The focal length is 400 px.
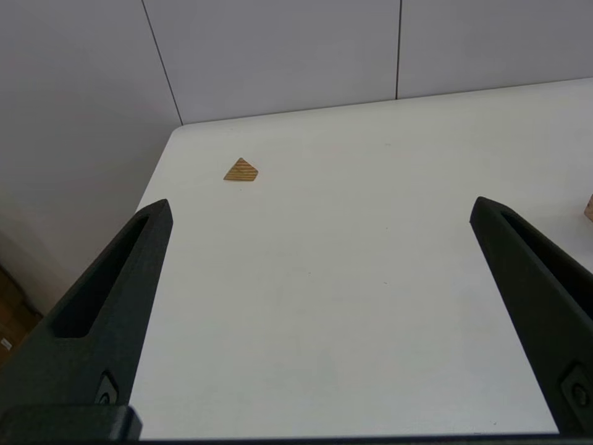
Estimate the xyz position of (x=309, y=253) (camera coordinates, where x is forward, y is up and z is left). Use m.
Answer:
(0.454, -0.035, -0.015)

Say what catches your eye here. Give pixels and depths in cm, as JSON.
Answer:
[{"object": "triangular building blocks", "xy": [241, 170], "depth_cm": 60.0}]

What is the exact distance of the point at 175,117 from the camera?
2.452 feet

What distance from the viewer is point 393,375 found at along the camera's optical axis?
1.089ft

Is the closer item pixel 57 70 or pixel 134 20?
pixel 134 20

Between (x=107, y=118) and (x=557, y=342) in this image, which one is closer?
(x=557, y=342)

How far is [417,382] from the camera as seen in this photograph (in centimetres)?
32.5

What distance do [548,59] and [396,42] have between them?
0.274 metres

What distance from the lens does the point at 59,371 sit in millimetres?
67

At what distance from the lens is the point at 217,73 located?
69.8cm

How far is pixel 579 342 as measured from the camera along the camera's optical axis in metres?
0.076

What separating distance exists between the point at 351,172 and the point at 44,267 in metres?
0.925

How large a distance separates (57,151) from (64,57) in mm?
197

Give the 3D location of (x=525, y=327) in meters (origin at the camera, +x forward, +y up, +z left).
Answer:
(0.096, -0.025, -0.056)

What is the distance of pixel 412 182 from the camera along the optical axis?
21.04 inches

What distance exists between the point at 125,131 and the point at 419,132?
539 millimetres

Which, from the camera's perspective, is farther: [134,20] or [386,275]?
[134,20]

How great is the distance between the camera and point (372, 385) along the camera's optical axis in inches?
12.89
